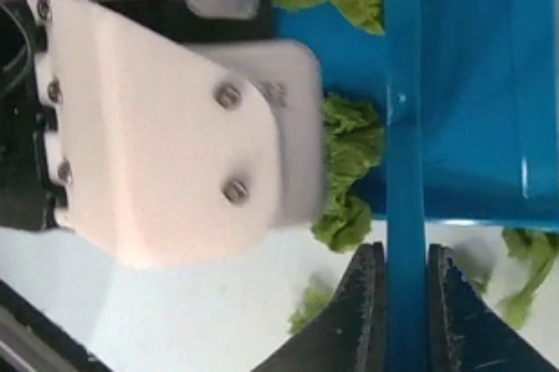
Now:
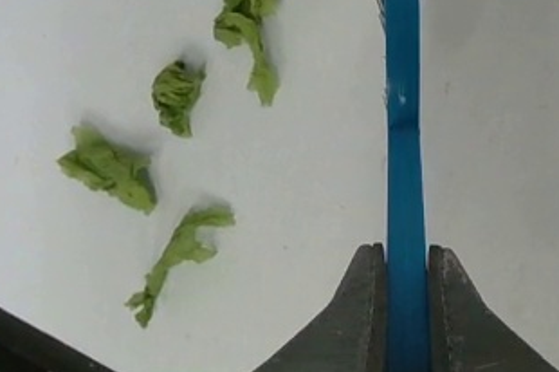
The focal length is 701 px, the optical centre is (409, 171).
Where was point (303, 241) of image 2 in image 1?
out of view
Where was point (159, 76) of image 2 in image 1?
hidden
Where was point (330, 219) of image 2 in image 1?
out of view
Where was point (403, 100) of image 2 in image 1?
moved
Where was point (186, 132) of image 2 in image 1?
hidden
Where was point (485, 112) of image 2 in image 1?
out of view
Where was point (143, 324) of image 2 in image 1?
out of view
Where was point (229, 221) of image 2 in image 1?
out of view
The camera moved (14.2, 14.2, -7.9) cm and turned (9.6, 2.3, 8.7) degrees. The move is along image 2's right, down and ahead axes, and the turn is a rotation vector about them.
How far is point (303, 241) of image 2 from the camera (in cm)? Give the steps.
In image 1: out of view, so can't triangulate
Depth by eye ≈ 36.0 cm
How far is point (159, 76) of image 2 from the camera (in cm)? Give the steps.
In image 1: hidden, so can't triangulate
Depth by eye ≈ 37.1 cm
